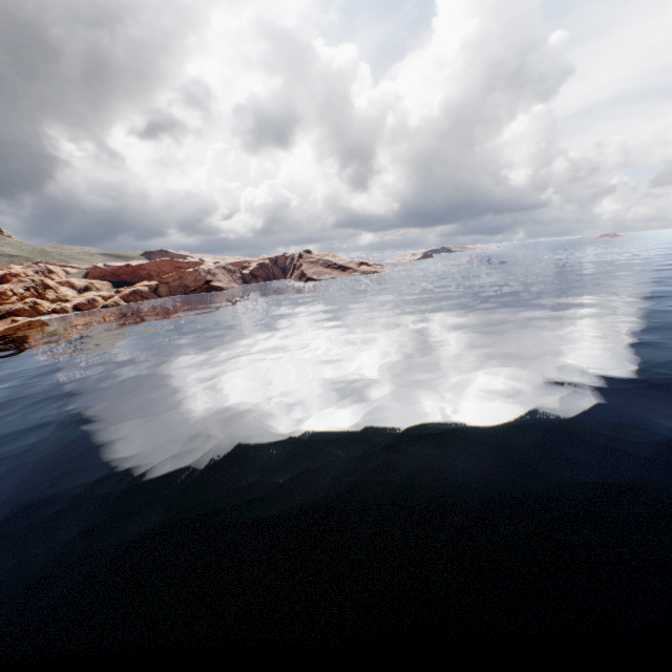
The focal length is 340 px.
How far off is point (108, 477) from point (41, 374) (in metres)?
24.9

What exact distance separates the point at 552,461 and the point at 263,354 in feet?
78.6

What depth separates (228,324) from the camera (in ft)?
156

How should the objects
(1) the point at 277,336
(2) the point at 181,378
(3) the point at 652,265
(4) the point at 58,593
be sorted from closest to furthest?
(4) the point at 58,593 → (2) the point at 181,378 → (1) the point at 277,336 → (3) the point at 652,265

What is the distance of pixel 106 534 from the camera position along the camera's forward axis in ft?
37.5

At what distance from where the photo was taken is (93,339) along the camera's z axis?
1823 inches

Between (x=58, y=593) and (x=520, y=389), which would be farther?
(x=520, y=389)

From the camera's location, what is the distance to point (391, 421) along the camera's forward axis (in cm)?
1703

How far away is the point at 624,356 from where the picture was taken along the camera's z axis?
73.7ft

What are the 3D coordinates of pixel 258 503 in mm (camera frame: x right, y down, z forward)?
(-2810, 6098, 12234)

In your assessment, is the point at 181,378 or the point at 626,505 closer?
the point at 626,505

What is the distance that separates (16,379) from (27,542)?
27.2 meters

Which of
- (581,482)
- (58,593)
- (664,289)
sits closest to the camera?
(58,593)

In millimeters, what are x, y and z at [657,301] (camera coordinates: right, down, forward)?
(35349, -3748, 36906)

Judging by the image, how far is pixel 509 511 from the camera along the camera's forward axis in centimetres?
1077

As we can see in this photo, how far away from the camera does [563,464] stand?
12727 mm

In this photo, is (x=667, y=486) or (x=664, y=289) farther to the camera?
(x=664, y=289)

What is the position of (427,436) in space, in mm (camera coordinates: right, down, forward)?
(4223, 4609, 15445)

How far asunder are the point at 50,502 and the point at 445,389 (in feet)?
64.0

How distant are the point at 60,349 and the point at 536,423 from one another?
51.4 metres

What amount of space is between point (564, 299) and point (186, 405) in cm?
4482

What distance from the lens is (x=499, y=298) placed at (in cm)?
4769

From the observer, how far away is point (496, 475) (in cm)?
1250
